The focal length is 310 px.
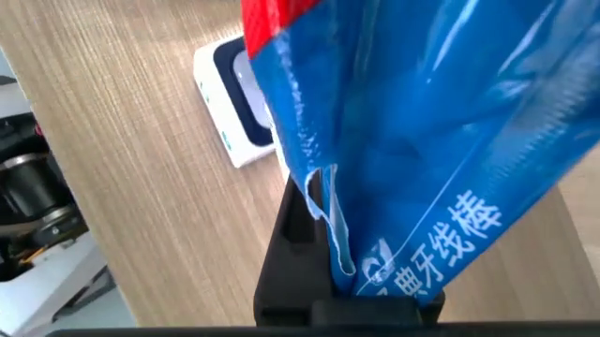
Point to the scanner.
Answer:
(231,103)

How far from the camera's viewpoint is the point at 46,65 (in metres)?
0.247

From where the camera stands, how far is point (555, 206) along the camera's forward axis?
0.357m

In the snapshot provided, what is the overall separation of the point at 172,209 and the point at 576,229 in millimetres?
432

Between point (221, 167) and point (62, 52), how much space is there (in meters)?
0.158

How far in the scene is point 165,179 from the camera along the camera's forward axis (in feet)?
0.865

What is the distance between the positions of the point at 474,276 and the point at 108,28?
1.434 ft

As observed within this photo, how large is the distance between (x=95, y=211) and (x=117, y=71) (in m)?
0.118

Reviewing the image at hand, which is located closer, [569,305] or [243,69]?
[243,69]

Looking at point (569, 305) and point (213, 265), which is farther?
point (569, 305)

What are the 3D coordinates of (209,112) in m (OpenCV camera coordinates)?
(-0.077, -0.046, 0.265)

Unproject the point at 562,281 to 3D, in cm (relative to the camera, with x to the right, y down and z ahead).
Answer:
(31.5, 13.9, 36.7)

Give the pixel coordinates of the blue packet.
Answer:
(422, 140)

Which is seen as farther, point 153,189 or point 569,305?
point 569,305

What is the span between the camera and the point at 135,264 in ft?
0.836

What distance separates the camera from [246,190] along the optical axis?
0.280 meters

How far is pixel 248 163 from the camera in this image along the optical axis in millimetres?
278

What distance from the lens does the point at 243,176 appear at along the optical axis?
0.918 feet

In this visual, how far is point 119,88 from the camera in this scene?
10.19 inches
